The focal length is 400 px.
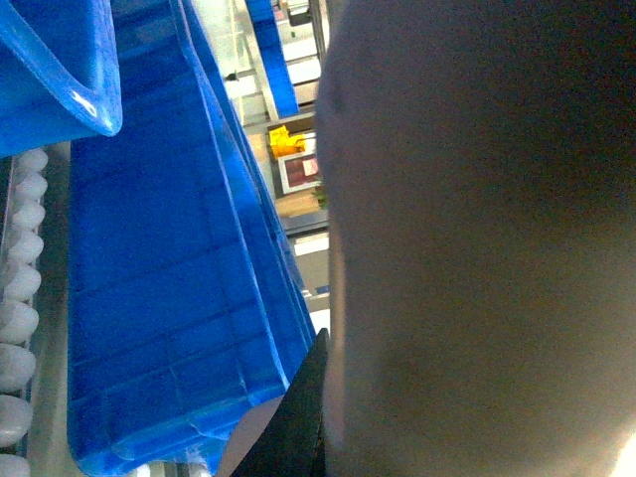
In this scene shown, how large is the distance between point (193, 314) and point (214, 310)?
18 millimetres

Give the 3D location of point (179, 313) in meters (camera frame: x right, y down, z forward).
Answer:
(-0.121, 0.056, 0.330)

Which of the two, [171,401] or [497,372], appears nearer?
[497,372]

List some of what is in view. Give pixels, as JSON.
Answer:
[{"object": "framed sign", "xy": [299, 172]}]

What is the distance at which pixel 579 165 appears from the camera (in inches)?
1.68

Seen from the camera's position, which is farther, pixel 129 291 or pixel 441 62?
pixel 129 291

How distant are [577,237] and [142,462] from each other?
13.52 inches

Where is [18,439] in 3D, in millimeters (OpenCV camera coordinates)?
(-200, 127, 260)

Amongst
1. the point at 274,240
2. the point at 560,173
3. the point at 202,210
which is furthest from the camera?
the point at 274,240

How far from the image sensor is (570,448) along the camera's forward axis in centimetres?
5.3

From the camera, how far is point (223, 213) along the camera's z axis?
0.373 meters

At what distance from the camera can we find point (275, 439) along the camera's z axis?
7.2cm

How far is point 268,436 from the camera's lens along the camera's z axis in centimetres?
7.3

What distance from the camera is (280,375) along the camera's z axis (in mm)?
290

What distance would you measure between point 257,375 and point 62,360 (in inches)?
7.04

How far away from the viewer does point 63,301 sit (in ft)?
1.186

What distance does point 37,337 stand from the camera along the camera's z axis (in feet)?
1.056

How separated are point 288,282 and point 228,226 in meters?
0.354
